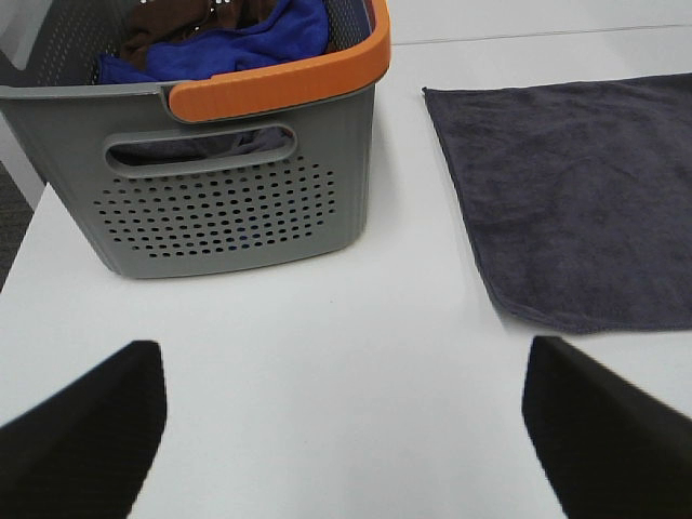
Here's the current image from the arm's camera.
- the orange-rimmed grey basket seen at 282,204 camera distance: 0.40 meters
- the orange-rimmed grey basket seen at 282,204 horizontal side vs hand: left
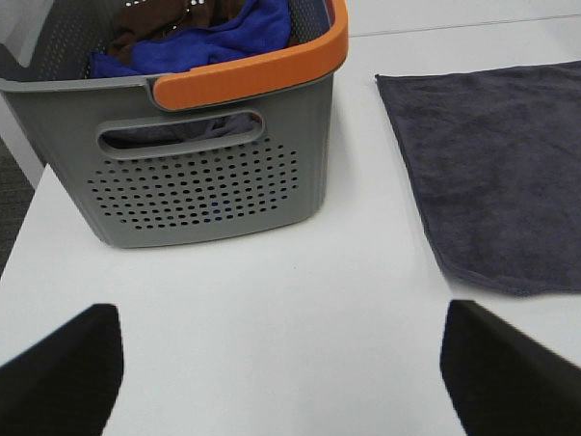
- the orange-rimmed grey basket seen at 254,180 camera distance: 0.40 meters
- the orange-rimmed grey basket seen at 254,180 horizontal side vs hand: left
